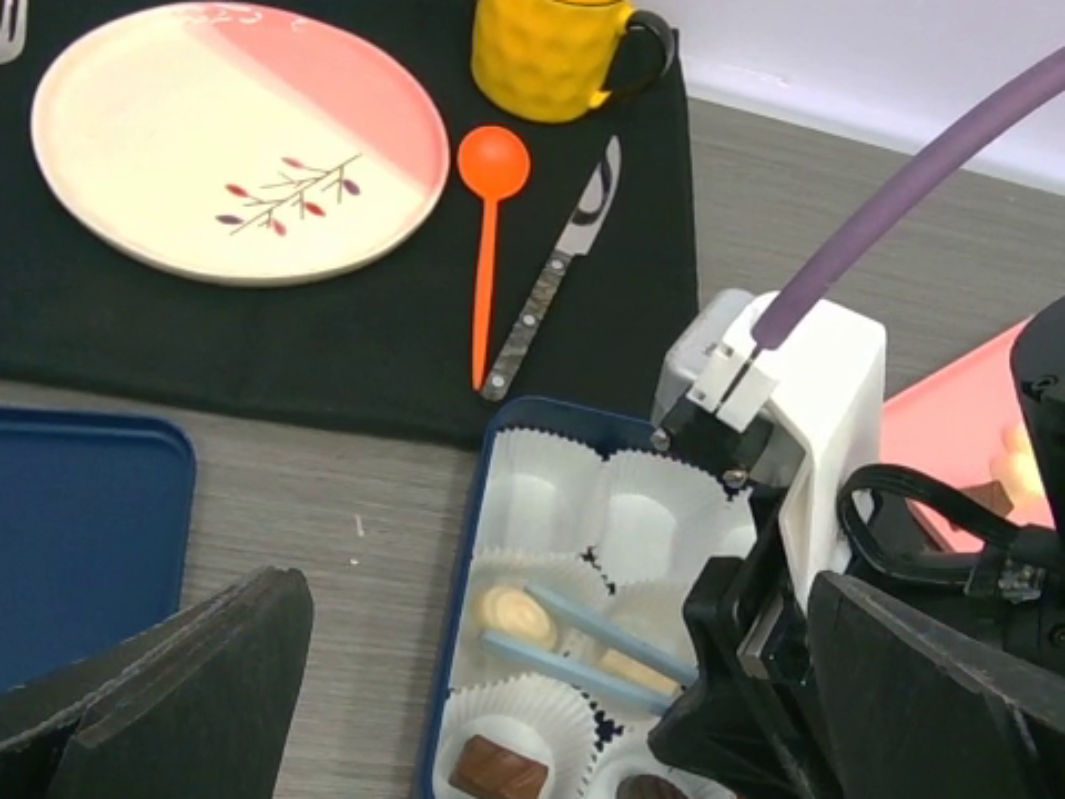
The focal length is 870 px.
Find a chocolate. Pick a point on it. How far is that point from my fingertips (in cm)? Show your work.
Where the fingertips would meet: pixel (556, 593), depth ≈ 14.9 cm
Chocolate: pixel (502, 780), depth ≈ 33.2 cm
Ahead = object depth − fingertip depth = 33.2 − 14.9 = 18.3 cm
Right of the fingertips ≈ -2.5 cm
Down from the fingertips ≈ 9.4 cm
Straight-line distance = √(ahead² + right² + down²) = √(18.3² + (-2.5)² + 9.4²) = 20.7 cm
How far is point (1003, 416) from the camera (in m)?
0.52
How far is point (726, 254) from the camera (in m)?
0.53
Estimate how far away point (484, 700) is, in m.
0.35
